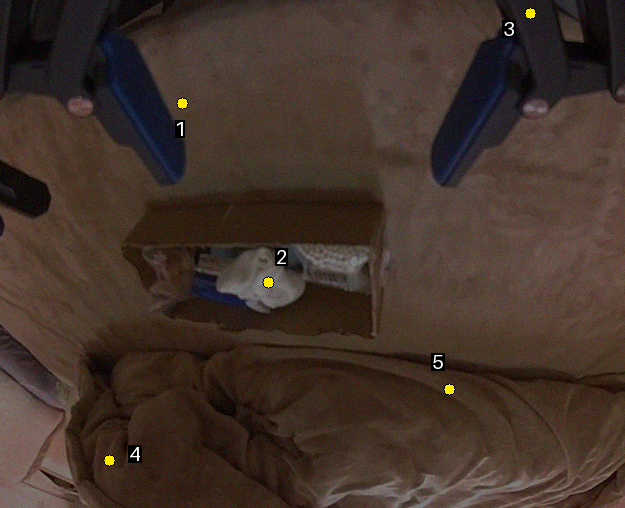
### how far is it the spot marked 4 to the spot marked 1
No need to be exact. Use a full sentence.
The Euclidean distance from the spot marked 4 to the spot marked 1 measures 0.47 meters.

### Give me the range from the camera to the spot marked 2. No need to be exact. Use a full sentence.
The spot marked 2 lies at roughly 0.32 meters from the camera.

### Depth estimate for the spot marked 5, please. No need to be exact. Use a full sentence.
Looking through the camera, the spot marked 5 is about 0.46 meters away.

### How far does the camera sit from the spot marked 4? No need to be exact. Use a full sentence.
Along the camera's viewing axis, the spot marked 4 is 0.39 meters out.

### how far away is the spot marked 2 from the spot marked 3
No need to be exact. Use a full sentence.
Measured point to point, the spot marked 3 and the spot marked 2 are 0.29 meters apart.

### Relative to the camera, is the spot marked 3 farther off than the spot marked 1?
No

